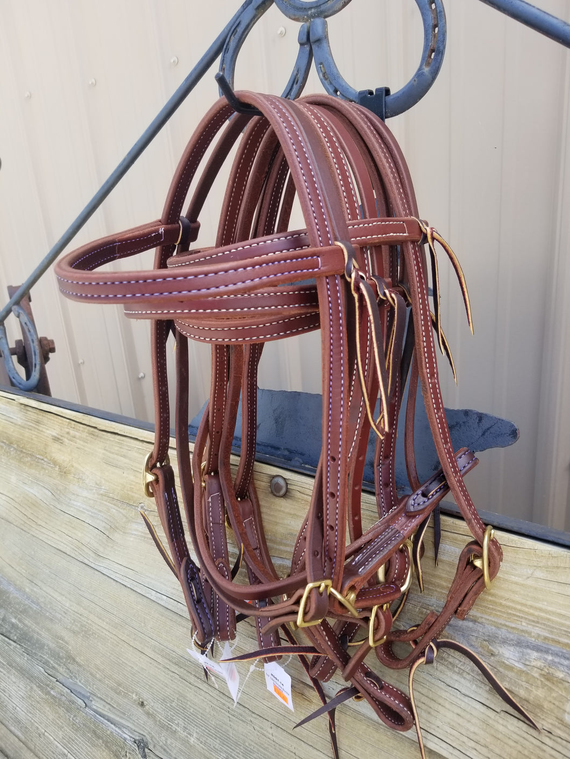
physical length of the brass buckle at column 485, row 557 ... 4.5 centimeters
